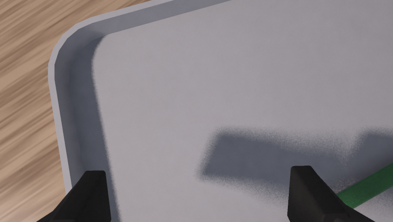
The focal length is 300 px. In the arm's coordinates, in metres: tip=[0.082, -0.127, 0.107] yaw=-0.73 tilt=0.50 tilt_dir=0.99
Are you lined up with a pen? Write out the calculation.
Pen: pixel (368, 187)
Spot straight below the gripper: (205, 187)
Gap right in the picture: about 0.087 m
Gap up in the picture: about -0.001 m
Picture right, in the arm's axes = (cos(yaw), sin(yaw)) = (cos(-0.73), sin(-0.73)) = (0.745, -0.667)
Picture up, in the arm's axes = (-sin(yaw), cos(yaw)) = (0.667, 0.745)
Move = gap right * picture right + gap up * picture up = 0.087 * (0.745, -0.667) + (-0.001) * (0.667, 0.745) = (0.064, -0.059) m
Goal = tip + move = (0.082, -0.127) + (0.064, -0.059) = (0.146, -0.186) m
Distance to move = sqrt(0.064^2 + (-0.059)^2) = 0.087 m
Lined up (within 0.02 m)? 0.087 >= 0.02, so no
